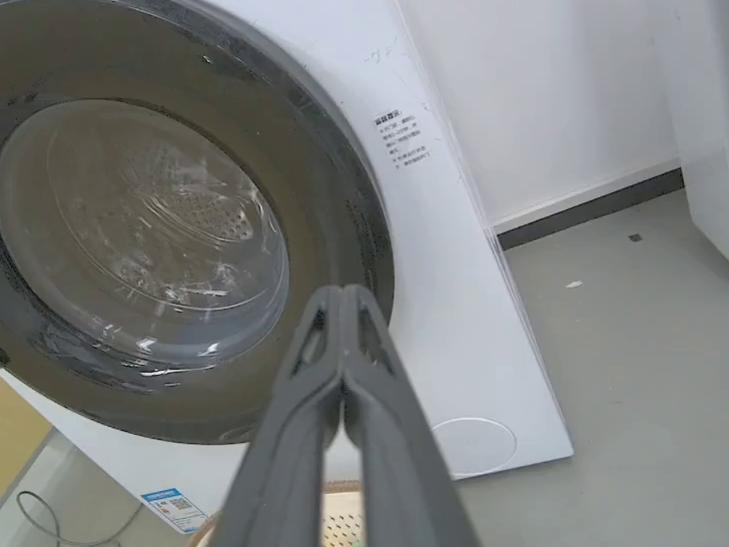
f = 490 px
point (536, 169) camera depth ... 93.8 centimeters.
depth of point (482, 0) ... 79.5 centimeters.
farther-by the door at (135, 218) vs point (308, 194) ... 11.6 centimeters.
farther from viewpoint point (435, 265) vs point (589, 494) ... Point (589, 494).
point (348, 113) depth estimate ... 38.1 centimeters.
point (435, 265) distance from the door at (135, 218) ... 31.0 centimeters.
